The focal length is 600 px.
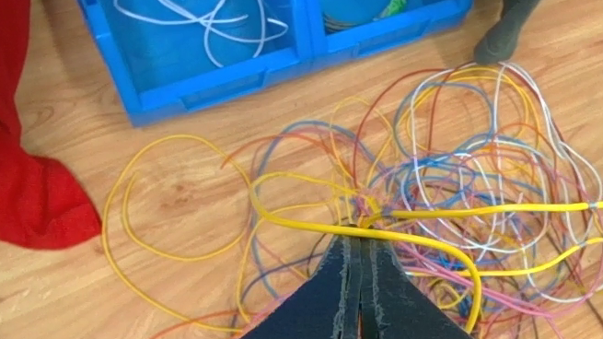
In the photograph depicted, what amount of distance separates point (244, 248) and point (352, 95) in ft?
0.550

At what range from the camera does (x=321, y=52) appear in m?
0.490

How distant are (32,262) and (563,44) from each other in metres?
0.520

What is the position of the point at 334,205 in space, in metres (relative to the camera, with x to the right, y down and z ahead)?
(0.030, 0.031, 0.513)

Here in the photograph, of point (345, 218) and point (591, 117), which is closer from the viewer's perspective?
point (345, 218)

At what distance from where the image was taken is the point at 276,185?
51.5cm

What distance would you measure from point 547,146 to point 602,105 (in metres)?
0.079

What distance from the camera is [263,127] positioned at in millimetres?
529

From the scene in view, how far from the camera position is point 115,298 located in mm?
480

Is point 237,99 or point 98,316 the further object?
point 237,99

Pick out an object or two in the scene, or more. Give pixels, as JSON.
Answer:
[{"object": "yellow cable", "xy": [411, 239]}]

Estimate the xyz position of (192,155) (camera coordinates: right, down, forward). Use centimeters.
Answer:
(-9.0, -1.2, 51.7)

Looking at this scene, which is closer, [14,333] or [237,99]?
[14,333]

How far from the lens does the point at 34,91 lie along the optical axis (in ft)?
1.710

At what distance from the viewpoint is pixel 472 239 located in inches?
20.15

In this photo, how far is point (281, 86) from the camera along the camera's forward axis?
1.773 feet

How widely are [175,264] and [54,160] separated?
0.420 ft

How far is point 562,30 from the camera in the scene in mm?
584
